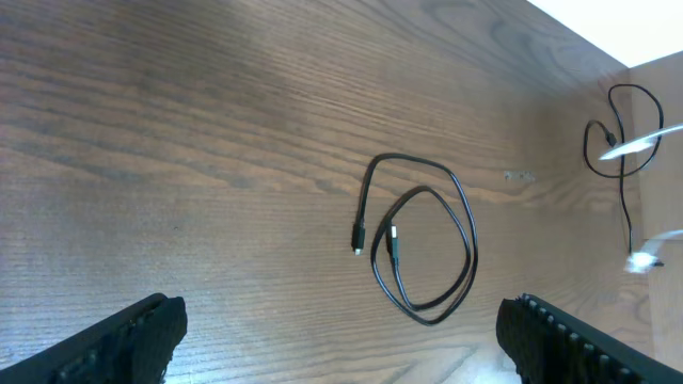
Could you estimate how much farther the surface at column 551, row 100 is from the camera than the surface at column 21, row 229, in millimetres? The surface at column 551, row 100 sits 387 mm further back.
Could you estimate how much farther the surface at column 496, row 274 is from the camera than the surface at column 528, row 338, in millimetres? The surface at column 496, row 274 sits 382 mm further back.
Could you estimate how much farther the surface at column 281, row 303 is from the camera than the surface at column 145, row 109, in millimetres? The surface at column 281, row 303 sits 45 mm further back.
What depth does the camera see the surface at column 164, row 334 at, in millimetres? 92 mm.
